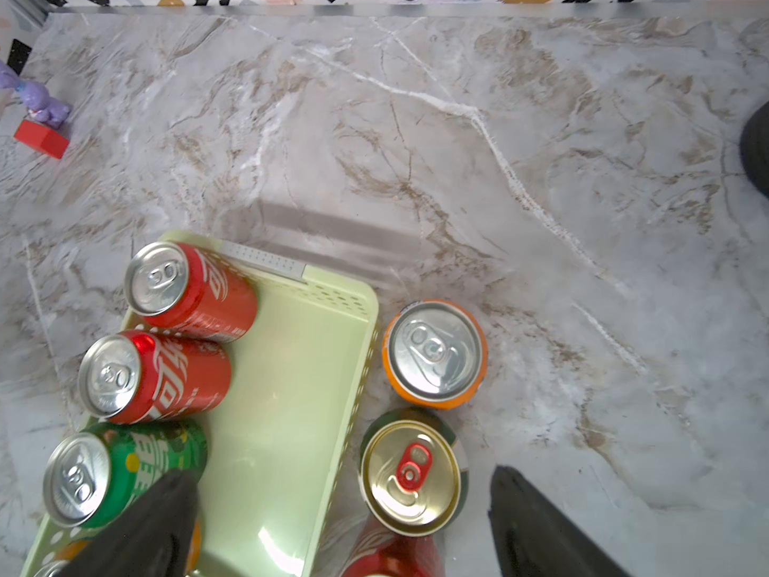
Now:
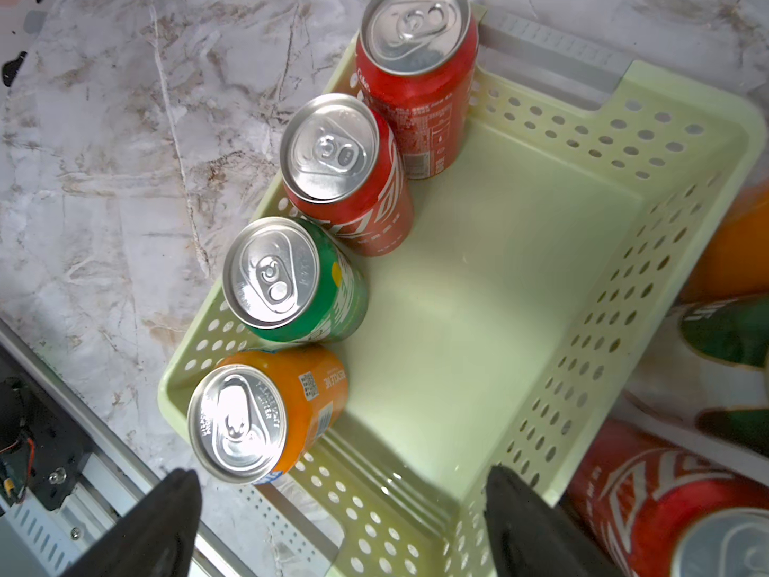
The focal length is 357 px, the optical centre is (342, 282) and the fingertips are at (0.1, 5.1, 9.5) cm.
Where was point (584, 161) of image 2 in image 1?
[332, 306]
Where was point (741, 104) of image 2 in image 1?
[365, 284]
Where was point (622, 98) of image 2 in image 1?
[311, 283]
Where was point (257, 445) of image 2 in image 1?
out of view
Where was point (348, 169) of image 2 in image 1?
[124, 386]
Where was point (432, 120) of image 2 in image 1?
[196, 324]
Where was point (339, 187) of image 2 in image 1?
[120, 400]
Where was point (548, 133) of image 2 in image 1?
[303, 294]
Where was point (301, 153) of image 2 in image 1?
[94, 380]
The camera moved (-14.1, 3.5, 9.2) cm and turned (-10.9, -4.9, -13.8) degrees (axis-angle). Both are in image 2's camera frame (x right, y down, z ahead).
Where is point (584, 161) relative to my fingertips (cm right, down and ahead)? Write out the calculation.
In image 1: (332, 306)
Lens distortion: small
Corrected for the turn = (332, 306) rotated by (10.9, 4.9, 13.8) degrees = (365, 239)
Parallax in x = 365 - 584 = -219 px
Pixels from centre = 365 - 342 = 23 px
Depth = (focal length * move right - pixels from centre * move ahead) / parallax = (357 * (-14.1) - 23 * 9.2) / (-219) = (-5033.7 - 211.6) / (-219) = -5245.3 / (-219) = 24.0 cm
Right of the camera ≈ 16.3 cm
Down from the camera ≈ -7.6 cm
Offset = (right, down, depth) - fingertips = (16.3, -7.6, 24.0) - (0.1, 5.1, 9.5) = (16.2, -12.7, 14.5) cm
If I closed now, would that point be between the fingertips? no
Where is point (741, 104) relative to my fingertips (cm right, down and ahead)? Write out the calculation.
In image 1: (365, 284)
Lens distortion: small
Corrected for the turn = (365, 284) rotated by (10.9, 4.9, 13.8) degrees = (403, 225)
Parallax in x = 403 - 741 = -338 px
Pixels from centre = 403 - 342 = 61 px
Depth = (focal length * move right - pixels from centre * move ahead) / parallax = (357 * (-14.1) - 61 * 9.2) / (-338) = (-5033.7 - 561.2) / (-338) = -5594.9 / (-338) = 16.6 cm
Right of the camera ≈ 18.6 cm
Down from the camera ≈ -7.7 cm
Offset = (right, down, depth) - fingertips = (18.6, -7.7, 16.6) - (0.1, 5.1, 9.5) = (18.5, -12.8, 7.1) cm
If I closed now, would that point be between the fingertips? no
